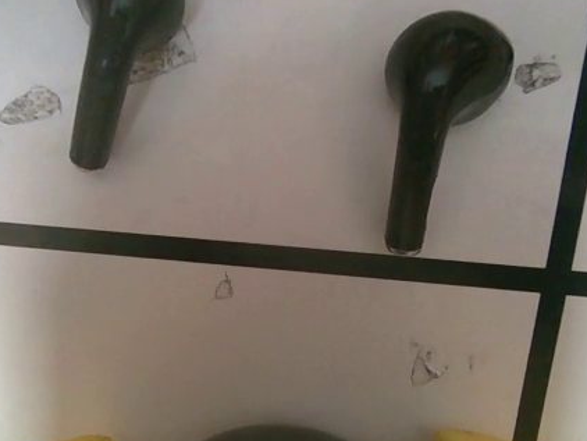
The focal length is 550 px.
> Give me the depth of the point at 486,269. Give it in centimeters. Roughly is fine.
Approximately 9 cm.
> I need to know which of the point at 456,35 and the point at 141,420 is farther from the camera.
The point at 141,420.
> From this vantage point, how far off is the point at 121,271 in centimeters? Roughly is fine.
Approximately 9 cm.
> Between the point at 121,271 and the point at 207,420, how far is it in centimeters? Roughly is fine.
Approximately 3 cm.
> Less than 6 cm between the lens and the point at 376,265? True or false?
False.
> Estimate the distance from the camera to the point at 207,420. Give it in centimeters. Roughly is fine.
Approximately 9 cm.
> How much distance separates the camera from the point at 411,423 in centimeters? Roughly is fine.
Approximately 9 cm.
